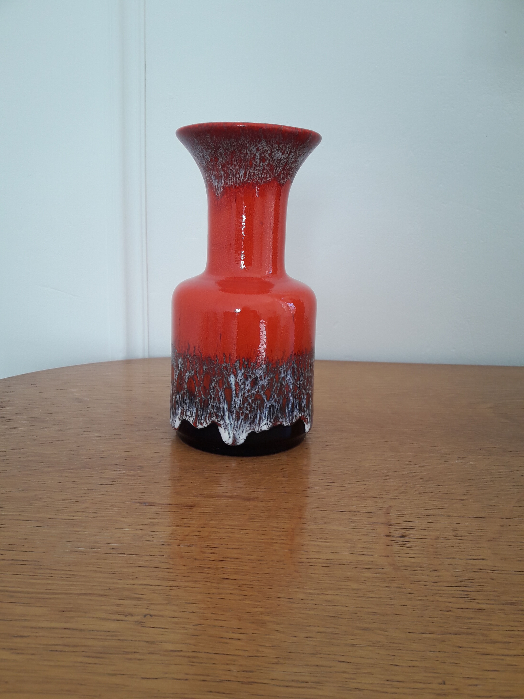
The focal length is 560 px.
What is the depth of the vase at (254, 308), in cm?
42.4
